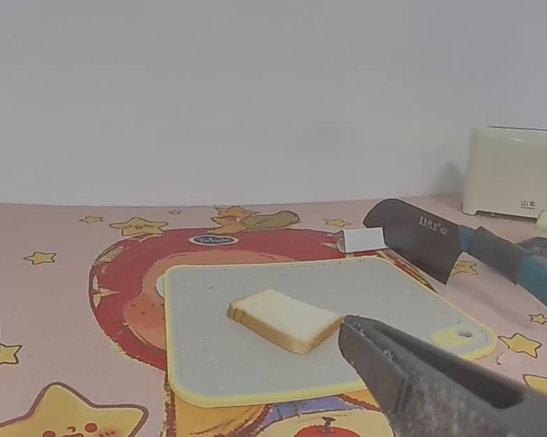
Input: is pixel (394, 297) behind the grey cutting board at (213, 339) depth-wise
(Y/N)
Output: Y
Input: is pixel (398, 73) behind pixel (150, 372) depth-wise
(Y/N)
Output: Y
Input: is pixel (42, 170) behind pixel (389, 317) depth-wise
(Y/N)
Output: Y
Input: is pixel (28, 429) behind pixel (334, 245) depth-wise
(Y/N)
Output: N
Input: how far between pixel (394, 297) and the grey cutting board at (213, 339)
Output: 0.183m
Input: Please give distance of pixel (334, 245) from pixel (389, 317).
Output: 0.185m
